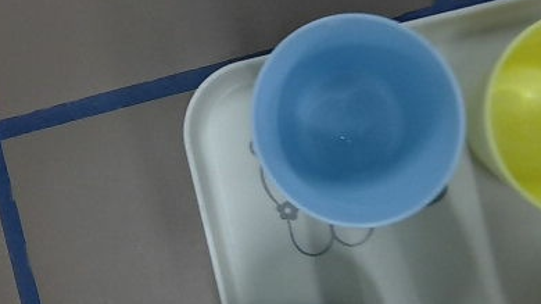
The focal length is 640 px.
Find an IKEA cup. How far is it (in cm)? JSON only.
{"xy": [357, 106], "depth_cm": 29.8}
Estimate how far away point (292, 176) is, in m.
0.235
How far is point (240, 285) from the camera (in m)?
0.309
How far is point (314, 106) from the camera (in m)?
0.299
